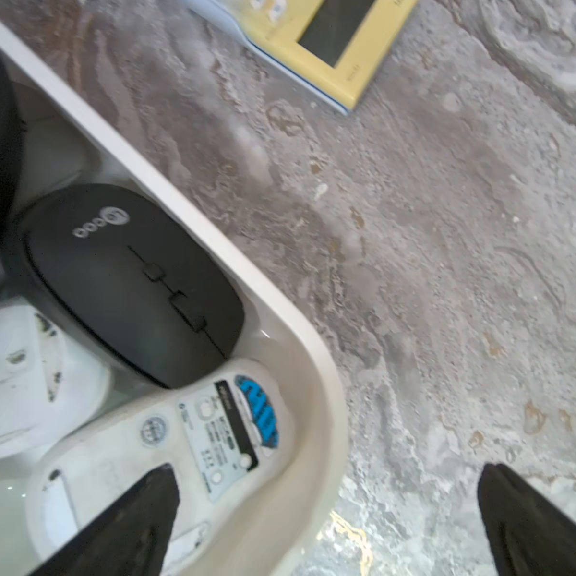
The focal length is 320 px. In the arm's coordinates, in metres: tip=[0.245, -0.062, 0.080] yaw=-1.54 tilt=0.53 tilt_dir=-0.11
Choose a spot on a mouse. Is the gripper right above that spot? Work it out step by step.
Mouse: pixel (154, 448)
Spot straight below the gripper: (316, 407)
Offset right in the picture ≈ -0.067 m
Offset up in the picture ≈ -0.006 m
Picture right, in the arm's axes = (cos(yaw), sin(yaw)) = (cos(-1.54), sin(-1.54)) = (0.031, -1.000)
Picture up, in the arm's axes = (-sin(yaw), cos(yaw)) = (1.000, 0.031)
Move = offset right × picture right + offset up × picture up = -0.067 × (0.031, -1.000) + (-0.006) × (1.000, 0.031) = (-0.008, 0.067) m
Target = tip + move = (0.245, -0.062) + (-0.008, 0.067) = (0.237, 0.005) m
Length of the move = √((-0.008)² + 0.067²) = 0.067 m
Lined up (within 0.02 m)? 0.067 ≥ 0.02, so no
